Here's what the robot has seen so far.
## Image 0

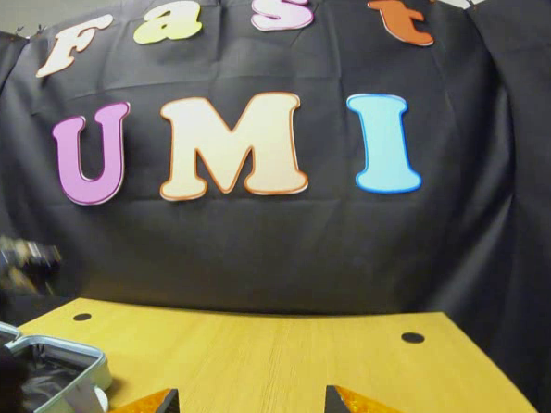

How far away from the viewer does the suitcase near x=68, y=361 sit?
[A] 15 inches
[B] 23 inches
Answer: [A]
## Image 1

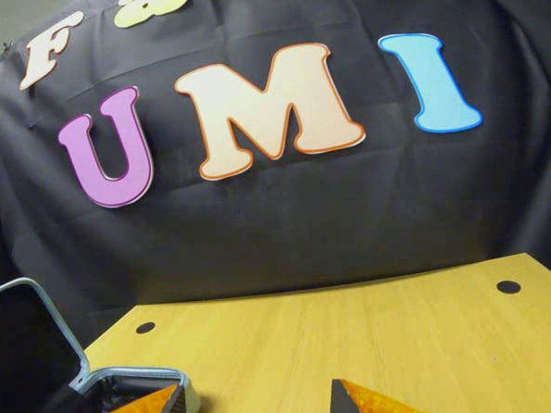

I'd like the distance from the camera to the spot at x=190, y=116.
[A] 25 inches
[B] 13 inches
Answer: [A]
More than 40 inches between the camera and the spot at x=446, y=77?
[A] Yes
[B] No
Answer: [B]
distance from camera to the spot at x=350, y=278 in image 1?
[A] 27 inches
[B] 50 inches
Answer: [A]
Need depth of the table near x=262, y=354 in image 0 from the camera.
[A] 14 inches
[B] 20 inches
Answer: [B]
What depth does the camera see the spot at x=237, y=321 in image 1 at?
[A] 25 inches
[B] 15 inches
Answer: [A]
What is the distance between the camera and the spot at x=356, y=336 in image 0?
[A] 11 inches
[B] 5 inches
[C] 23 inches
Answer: [C]
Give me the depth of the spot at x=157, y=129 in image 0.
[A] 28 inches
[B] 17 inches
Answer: [A]
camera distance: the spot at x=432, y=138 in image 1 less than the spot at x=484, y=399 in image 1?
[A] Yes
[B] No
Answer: [B]
